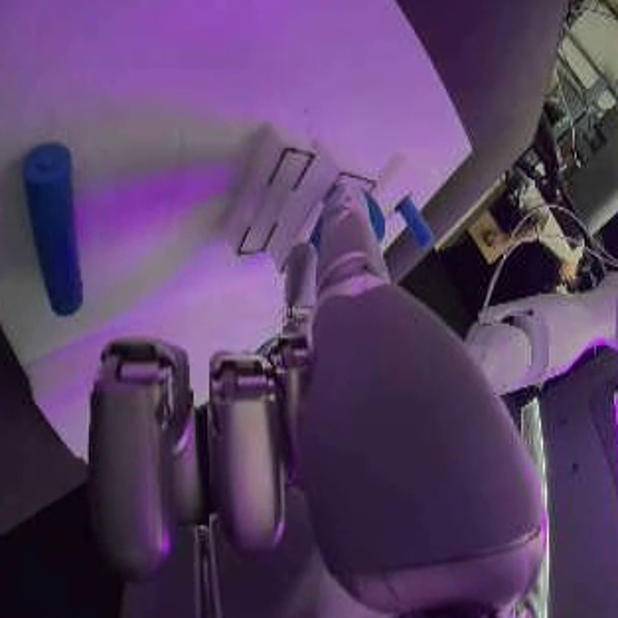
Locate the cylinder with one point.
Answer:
(52, 226)

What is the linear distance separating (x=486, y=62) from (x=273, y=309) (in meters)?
0.26

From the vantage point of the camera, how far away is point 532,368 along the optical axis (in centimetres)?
29.2

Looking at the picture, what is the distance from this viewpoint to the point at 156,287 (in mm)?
131

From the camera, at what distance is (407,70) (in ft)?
0.39

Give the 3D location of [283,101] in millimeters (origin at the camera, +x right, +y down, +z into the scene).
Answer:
(-12, -68, 98)

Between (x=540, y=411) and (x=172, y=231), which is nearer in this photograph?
(x=172, y=231)

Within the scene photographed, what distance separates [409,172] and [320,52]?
0.509 ft

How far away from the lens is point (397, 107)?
0.14 metres

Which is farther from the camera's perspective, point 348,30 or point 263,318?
point 263,318

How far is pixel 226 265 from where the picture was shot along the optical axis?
6.30 inches

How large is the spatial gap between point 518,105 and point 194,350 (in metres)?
0.44

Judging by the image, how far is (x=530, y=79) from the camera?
0.20 m

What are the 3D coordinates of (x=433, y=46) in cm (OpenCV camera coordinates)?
(6.5, -12.0, 11.1)

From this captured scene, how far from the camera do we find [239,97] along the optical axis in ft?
0.28

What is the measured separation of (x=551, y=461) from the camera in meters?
1.61

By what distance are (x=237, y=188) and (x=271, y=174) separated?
0.069 feet

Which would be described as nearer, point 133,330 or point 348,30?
point 348,30
